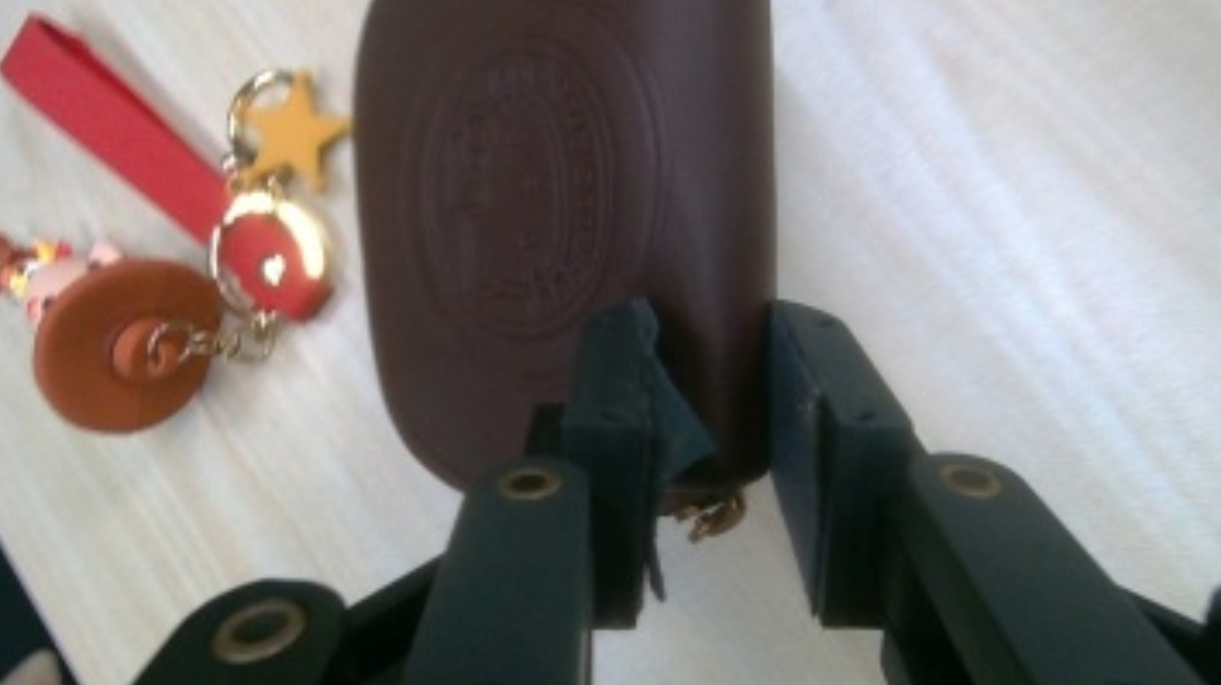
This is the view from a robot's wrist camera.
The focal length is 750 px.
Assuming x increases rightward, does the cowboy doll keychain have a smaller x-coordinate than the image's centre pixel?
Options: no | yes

yes

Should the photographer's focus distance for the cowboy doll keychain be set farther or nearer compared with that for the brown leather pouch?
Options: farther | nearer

farther

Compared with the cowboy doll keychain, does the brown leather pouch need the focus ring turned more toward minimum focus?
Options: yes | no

yes

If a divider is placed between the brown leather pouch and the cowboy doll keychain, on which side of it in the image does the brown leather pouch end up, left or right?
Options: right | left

right

